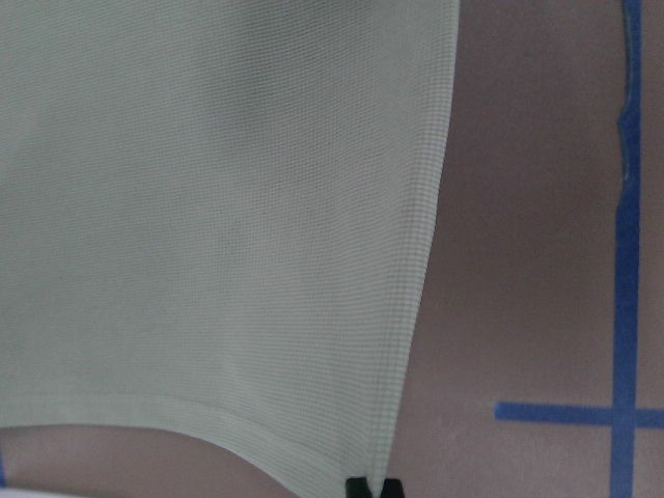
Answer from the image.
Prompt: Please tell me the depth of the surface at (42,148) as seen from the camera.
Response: Around 28.1cm

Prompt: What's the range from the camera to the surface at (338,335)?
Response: Around 20.8cm

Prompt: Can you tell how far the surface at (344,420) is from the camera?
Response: Around 18.4cm

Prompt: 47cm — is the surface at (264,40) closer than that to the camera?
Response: Yep

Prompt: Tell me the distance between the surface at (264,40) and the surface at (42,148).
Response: Around 14.9cm

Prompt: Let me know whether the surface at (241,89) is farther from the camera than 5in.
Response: Yep

